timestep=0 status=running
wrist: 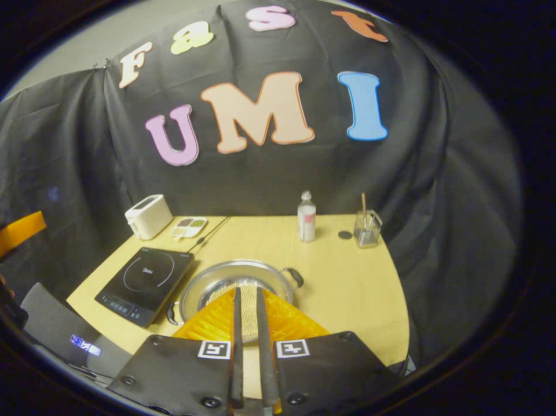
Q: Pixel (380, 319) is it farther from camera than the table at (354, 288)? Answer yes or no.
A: No.
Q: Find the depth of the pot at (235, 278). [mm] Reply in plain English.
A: The pot at (235, 278) has a depth from the camera of 479 mm.
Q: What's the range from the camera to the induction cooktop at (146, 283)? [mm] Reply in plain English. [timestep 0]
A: The induction cooktop at (146, 283) lies at roughly 406 mm from the camera.
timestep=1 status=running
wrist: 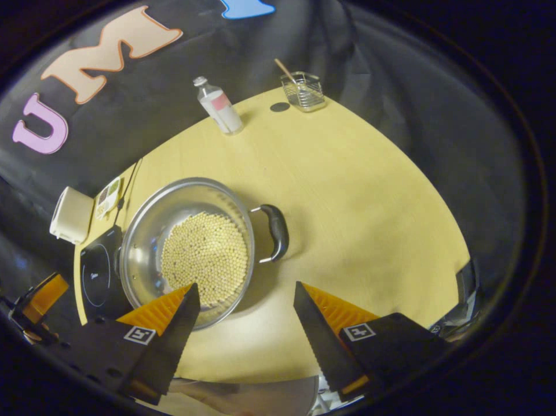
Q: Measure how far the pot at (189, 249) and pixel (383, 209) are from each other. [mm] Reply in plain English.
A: Measured in 3D, the distance from the pot at (189, 249) to pixel (383, 209) is 345 mm.
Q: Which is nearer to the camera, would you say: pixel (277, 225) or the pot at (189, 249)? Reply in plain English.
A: Weighing pixel (277, 225) against the pot at (189, 249) for camera distance, the nearer is pixel (277, 225).
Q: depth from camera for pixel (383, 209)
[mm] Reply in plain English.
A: The range from the camera to pixel (383, 209) is 267 mm.
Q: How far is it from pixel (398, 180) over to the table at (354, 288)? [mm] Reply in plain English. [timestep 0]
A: The Euclidean distance from pixel (398, 180) to the table at (354, 288) measures 509 mm.
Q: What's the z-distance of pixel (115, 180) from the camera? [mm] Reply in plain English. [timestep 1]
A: The distance from the camera to pixel (115, 180) is 489 mm.
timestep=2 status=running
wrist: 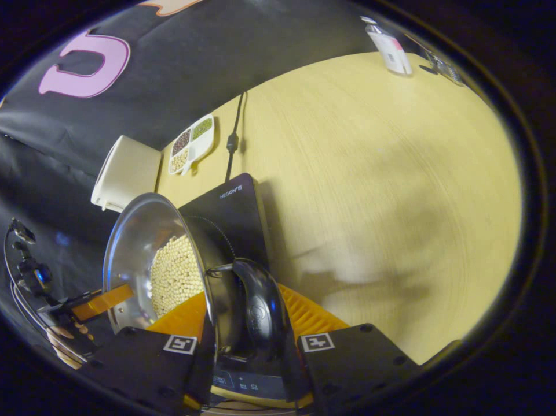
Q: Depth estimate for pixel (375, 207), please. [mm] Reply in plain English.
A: The distance from the camera to pixel (375, 207) is 190 mm.
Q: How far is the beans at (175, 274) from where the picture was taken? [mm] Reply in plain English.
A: From where the picture was taken, the beans at (175, 274) are about 194 mm away.
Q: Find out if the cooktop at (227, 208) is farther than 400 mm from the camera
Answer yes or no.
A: No.
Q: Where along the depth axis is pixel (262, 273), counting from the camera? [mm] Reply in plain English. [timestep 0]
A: The estimated depth of pixel (262, 273) from the camera is 464 mm.
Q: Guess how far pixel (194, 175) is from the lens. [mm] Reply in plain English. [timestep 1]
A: The range from the camera to pixel (194, 175) is 393 mm.
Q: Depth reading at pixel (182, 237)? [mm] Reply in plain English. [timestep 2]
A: The distance from the camera to pixel (182, 237) comes out to 213 mm.
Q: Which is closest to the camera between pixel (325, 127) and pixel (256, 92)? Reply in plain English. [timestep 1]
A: In the depth comparison of pixel (325, 127) and pixel (256, 92), the closer one is pixel (325, 127).
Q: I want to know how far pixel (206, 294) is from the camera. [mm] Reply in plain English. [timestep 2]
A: In camera coordinates, pixel (206, 294) has a depth of 89 mm.
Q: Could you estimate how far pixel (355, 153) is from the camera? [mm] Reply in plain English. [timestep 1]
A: Seen from the camera, pixel (355, 153) lies at a depth of 324 mm.
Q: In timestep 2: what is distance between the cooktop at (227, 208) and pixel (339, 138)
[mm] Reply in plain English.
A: distance from the cooktop at (227, 208) to pixel (339, 138) is roughly 189 mm
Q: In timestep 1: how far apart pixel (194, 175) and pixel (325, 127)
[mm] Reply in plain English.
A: Pixel (325, 127) lies at a distance from pixel (194, 175) of about 327 mm.
